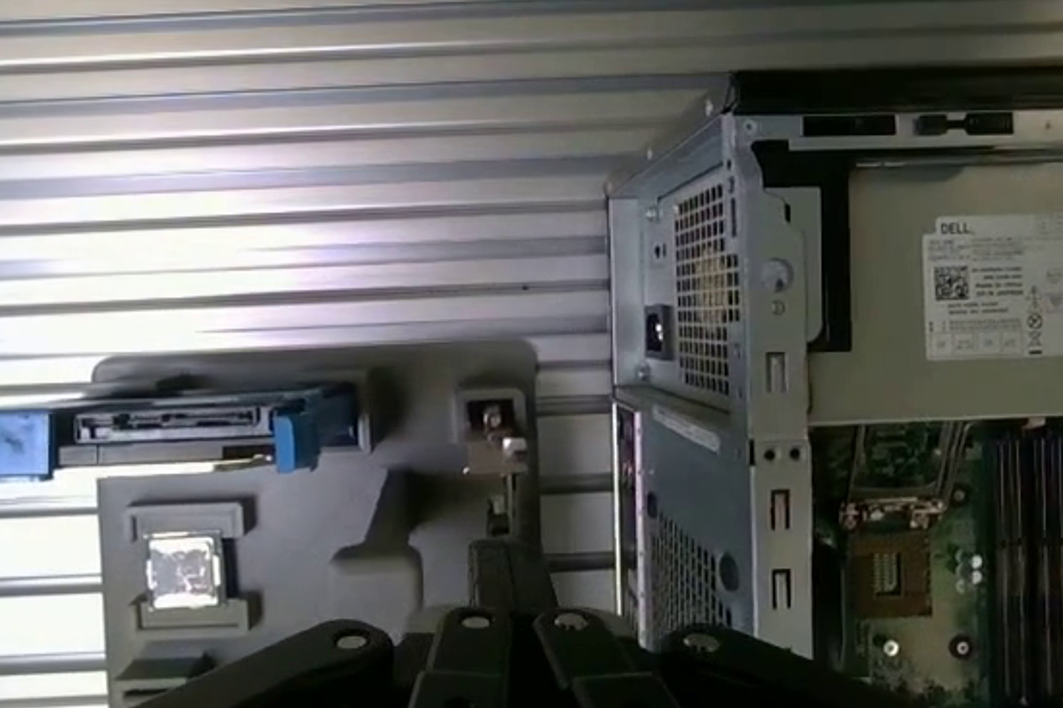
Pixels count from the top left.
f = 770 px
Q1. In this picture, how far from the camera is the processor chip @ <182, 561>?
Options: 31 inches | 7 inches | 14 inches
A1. 14 inches

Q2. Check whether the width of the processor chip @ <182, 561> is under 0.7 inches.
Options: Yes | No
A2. No

